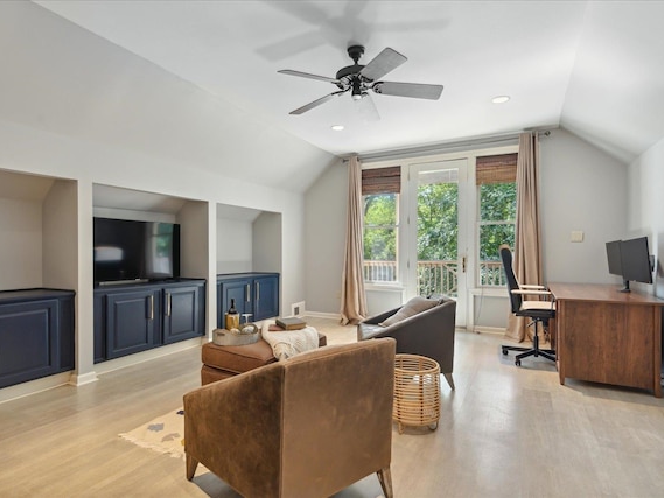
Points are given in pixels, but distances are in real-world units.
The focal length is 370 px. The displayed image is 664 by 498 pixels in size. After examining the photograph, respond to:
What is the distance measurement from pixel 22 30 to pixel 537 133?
5248 mm

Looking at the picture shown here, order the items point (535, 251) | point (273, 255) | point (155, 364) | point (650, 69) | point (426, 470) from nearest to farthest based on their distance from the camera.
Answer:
point (426, 470), point (650, 69), point (155, 364), point (535, 251), point (273, 255)

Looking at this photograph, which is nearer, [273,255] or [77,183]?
[77,183]

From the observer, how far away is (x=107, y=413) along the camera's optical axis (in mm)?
2743

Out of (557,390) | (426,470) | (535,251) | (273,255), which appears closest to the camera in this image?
(426,470)

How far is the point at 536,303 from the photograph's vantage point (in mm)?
4094

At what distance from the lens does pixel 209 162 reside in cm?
458

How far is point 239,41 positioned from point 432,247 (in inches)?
154

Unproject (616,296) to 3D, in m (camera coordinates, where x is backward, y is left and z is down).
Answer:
(-3.31, -2.52, 0.42)

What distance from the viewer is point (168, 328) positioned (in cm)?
419

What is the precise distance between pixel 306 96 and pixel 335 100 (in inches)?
12.9

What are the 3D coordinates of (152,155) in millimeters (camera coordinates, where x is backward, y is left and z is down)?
(-3988, 1920, -997)

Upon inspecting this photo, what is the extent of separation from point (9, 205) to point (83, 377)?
1.73 metres

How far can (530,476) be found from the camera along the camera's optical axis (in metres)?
1.97

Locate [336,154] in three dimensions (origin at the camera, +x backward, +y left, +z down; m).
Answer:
(-6.09, -0.07, -1.54)

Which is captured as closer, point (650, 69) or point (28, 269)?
point (650, 69)

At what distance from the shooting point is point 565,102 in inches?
154

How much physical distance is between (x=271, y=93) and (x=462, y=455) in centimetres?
337

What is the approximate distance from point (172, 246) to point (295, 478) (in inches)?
154

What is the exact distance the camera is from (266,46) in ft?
9.17

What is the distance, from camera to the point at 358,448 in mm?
1627

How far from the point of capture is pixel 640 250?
10.8ft

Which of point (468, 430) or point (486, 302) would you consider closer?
point (468, 430)
